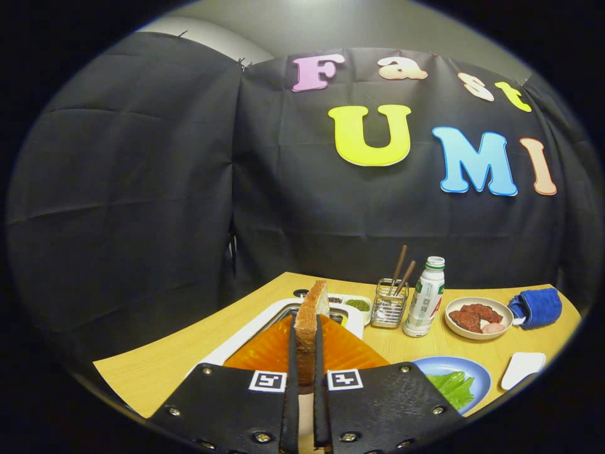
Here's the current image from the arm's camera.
Has the spot at column 143, row 260 got more than 900 mm of space between it and the camera? Answer yes or no.
no
What depth does the camera see the spot at column 385, row 257 at? Roughly is fine.
around 666 mm
What distance separates the spot at column 218, row 325 from the spot at column 385, row 257? Roughly is fine.
around 577 mm
The spot at column 218, row 325 — depth? Roughly is fine.
around 401 mm
Which one is closer up, the spot at column 348, row 366 or the spot at column 259, row 166?
the spot at column 348, row 366
